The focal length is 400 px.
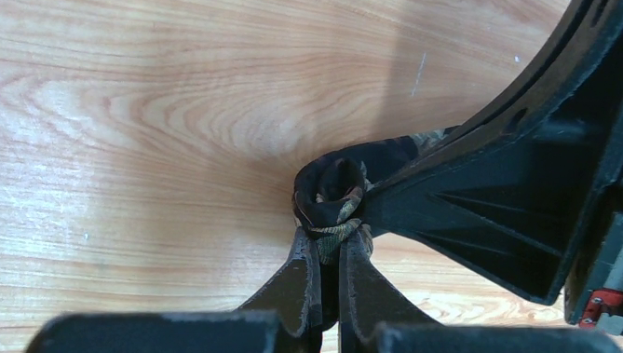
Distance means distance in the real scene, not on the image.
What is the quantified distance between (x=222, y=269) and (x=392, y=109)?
0.363ft

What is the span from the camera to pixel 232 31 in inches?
6.44

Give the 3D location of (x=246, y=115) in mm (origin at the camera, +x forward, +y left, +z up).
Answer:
(171, 27, 25)

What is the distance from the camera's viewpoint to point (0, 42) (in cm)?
13.6

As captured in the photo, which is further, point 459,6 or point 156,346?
point 459,6

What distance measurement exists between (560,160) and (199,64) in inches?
5.18

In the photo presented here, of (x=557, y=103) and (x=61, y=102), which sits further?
(x=61, y=102)

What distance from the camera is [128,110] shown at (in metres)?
0.154

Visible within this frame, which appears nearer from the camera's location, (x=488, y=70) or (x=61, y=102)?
(x=61, y=102)

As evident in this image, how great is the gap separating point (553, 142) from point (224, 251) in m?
0.133

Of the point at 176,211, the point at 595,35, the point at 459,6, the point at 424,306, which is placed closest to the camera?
the point at 595,35

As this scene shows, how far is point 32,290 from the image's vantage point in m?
0.150

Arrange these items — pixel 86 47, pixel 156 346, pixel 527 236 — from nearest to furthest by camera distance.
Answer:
pixel 156 346 < pixel 527 236 < pixel 86 47

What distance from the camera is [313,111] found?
0.183 metres

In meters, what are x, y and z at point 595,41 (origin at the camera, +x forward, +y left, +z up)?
(0.084, -0.062, 0.029)

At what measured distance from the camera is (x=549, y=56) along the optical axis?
115mm

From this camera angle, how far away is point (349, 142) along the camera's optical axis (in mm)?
193

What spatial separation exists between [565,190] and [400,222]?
0.059m

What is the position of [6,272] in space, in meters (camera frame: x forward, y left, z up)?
(0.146, 0.108, -0.034)

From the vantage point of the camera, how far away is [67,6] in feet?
0.463

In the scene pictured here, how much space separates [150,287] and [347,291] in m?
0.110

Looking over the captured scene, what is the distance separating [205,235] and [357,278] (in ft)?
0.312

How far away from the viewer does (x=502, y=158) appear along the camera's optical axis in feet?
0.400
